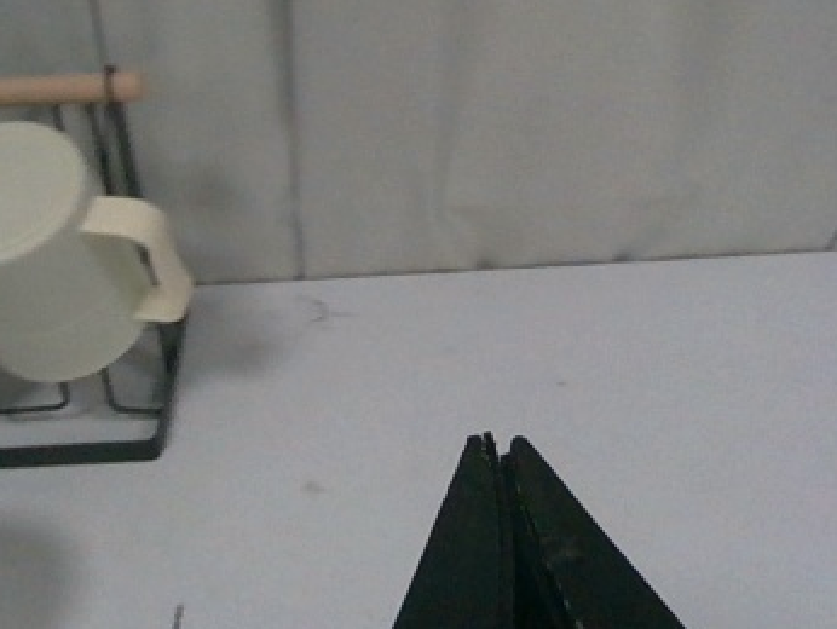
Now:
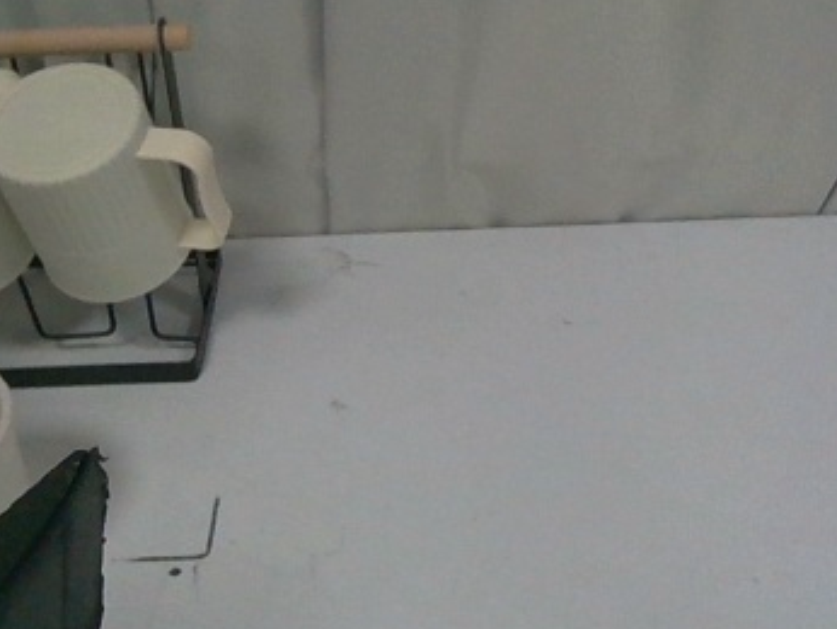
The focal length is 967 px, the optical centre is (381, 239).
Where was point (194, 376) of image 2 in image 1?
[155, 454]
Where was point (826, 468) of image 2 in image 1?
out of view
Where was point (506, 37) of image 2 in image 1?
[494, 73]
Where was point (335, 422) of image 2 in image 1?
[310, 508]
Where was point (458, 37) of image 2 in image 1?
[441, 74]
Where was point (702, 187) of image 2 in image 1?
[705, 224]
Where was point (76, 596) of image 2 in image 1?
on the gripper
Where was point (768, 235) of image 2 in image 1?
[774, 275]
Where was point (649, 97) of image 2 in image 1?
[649, 134]
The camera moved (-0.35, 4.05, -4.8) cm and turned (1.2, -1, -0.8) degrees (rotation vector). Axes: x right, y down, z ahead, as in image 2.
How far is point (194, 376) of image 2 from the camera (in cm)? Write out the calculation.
Same point in image 1: (155, 454)
Lens distortion: small
With the camera's turn undone = (155, 454) rotated by (-1.2, 1, 0.8) degrees = (169, 471)
Disparity in y = 471 − 376 = 95 px
Pixels from centre = 471 − 239 = 232 px
Depth = (focal length × move down − pixels from centre × move ahead) / disparity = (967 × 4.05 − 232 × (-4.8)) / 95 = (3916.35 − (-1113.6)) / 95 = 5029.95 / 95 = 52.9 cm
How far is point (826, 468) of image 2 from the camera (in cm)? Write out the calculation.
Same point in image 1: out of view, so can't triangulate
Estimated depth ≈ 46.0 cm
